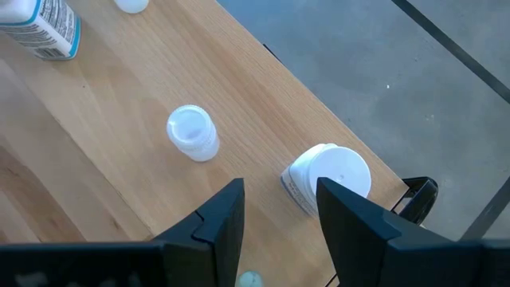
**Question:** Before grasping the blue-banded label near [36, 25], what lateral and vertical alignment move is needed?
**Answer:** Left: 18.8 centimeters / up: 7.3 centimeters

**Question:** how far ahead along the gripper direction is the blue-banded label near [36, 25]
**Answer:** 12.7 centimeters

